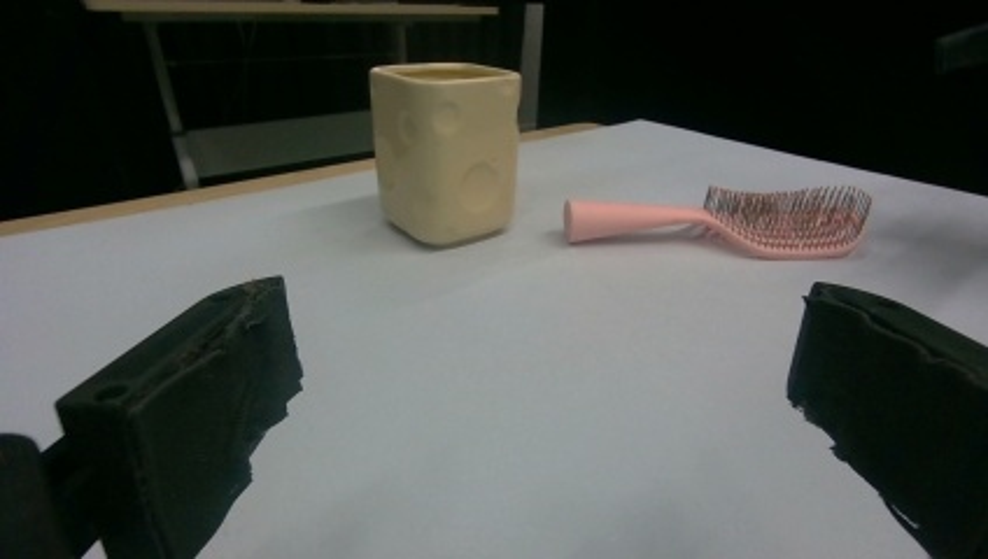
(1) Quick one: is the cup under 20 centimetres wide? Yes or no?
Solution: Yes.
